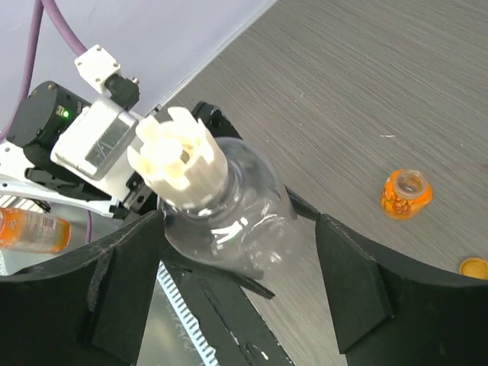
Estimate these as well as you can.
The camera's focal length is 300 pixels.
To move the view from the orange bottle at x=407, y=192 over to the cream-white cap at x=180, y=162, should the frame pan right or left? -> Left
Is it untrue that the orange cap at x=473, y=267 is not left of the cream-white cap at x=180, y=162? -> No
Would a small leftward shift of the gripper, as seen by the wrist camera, take it toward or away from the orange bottle at x=407, y=192? -> Away from
